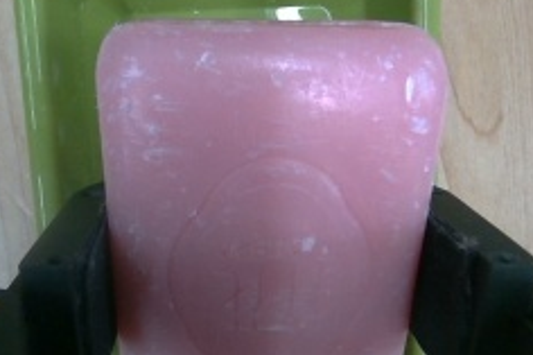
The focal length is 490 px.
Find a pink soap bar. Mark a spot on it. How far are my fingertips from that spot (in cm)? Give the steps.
Where the fingertips would meet: pixel (268, 229), depth ≈ 11.2 cm
Pink soap bar: pixel (272, 118), depth ≈ 6.0 cm
Forward = object depth - fingertip depth = 6.0 - 11.2 = -5.2 cm
Right of the fingertips ≈ -0.4 cm
Down from the fingertips ≈ -1.7 cm
Total distance = √(forward² + right² + down²) = √((-5.2)² + (-0.4)² + (-1.7)²) = 5.5 cm
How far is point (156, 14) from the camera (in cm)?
12.3
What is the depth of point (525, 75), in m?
0.15
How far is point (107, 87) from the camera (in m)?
0.07
